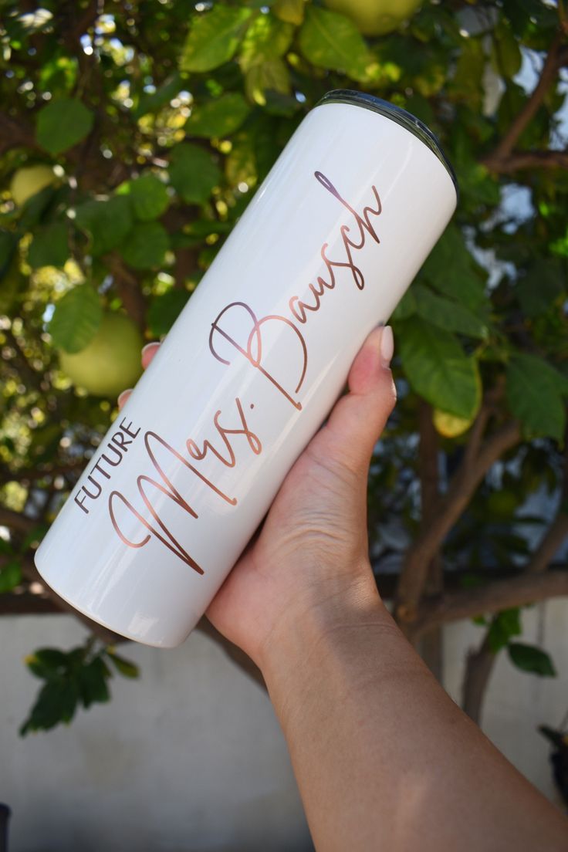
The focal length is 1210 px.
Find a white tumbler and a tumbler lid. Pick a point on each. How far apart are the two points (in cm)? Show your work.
White tumbler: at (252, 367), depth: about 42.2 cm
Tumbler lid: at (394, 116), depth: about 42.2 cm
Gap in the image plane: about 10.1 cm
Depth gap = 42.2 - 42.2 = 0.0 cm
Distance = sqrt(gap in the image plane^2 + depth gap^2) = sqrt(10.1^2 + 0.0^2) = 10.1 cm
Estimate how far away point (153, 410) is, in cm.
43.2
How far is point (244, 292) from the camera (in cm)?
42.5
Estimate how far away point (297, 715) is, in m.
0.411
